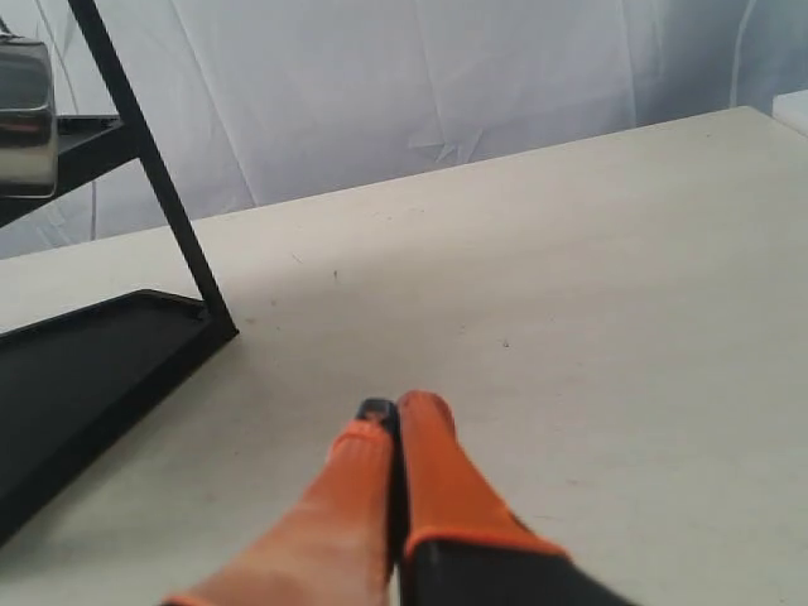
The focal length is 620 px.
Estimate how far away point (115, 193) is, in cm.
72.8
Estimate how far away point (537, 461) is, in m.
0.33
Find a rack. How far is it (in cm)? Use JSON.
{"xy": [89, 366], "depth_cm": 45.6}
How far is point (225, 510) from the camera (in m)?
0.34
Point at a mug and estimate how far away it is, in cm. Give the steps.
Position in the image: (25, 116)
Opposite edges: (29, 39), (29, 197)
Apparent size = 197 - 39 = 158 px
Actual size: about 7.5 cm
Distance = focal length * actual size / apparent size = 620 * 7.5 / 158 = 29.4 cm
